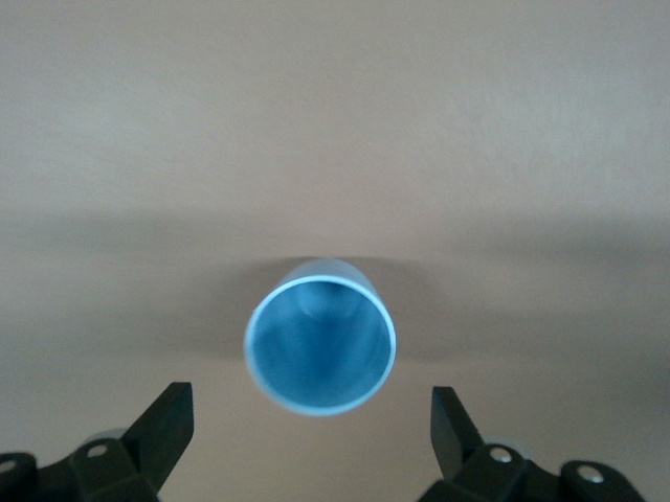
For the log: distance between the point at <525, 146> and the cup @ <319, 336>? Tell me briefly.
Roughly 19.9 cm.
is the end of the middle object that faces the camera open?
Yes, it's open.
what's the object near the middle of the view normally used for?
It's normally used for holding drinks.
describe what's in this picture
A blue cup sits on a plain pale surface, with two black gripper fingers at the bottom corners of the view.
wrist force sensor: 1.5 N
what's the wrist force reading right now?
1.5 N
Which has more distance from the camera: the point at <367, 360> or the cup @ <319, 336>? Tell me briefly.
The cup @ <319, 336> lies farther out.
